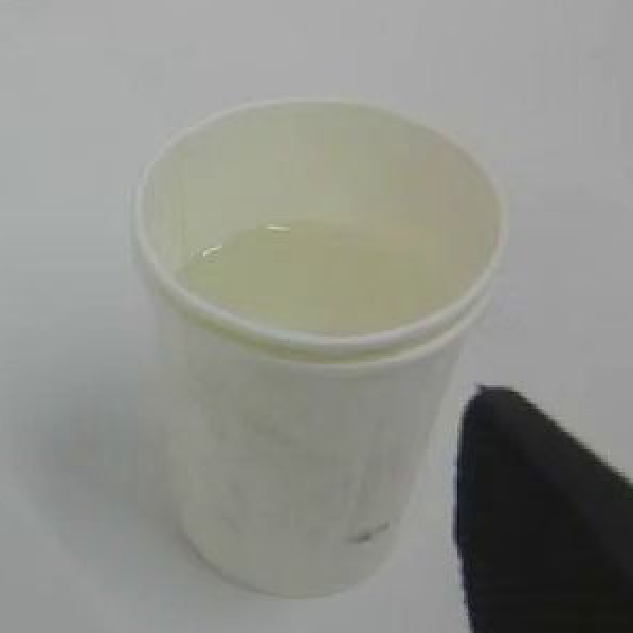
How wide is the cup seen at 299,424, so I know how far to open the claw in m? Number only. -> 0.061
